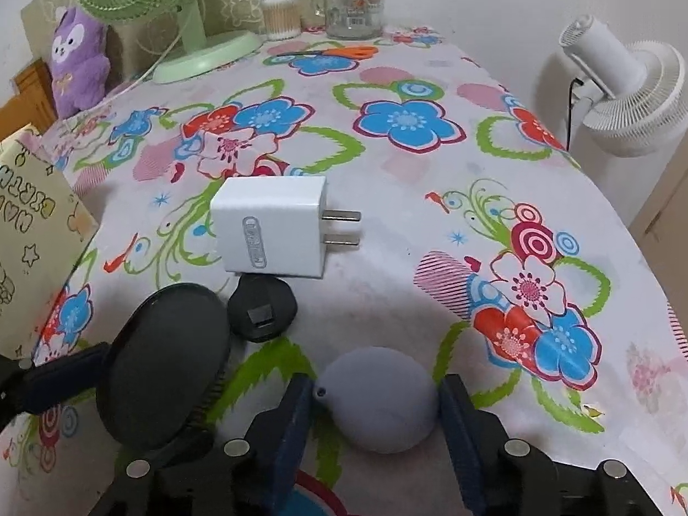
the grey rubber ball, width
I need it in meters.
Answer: 0.036 metres
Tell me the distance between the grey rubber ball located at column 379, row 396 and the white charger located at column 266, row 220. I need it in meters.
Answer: 0.078 metres
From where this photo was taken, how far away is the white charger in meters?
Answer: 0.124 metres
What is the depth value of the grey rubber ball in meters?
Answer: 0.111 metres
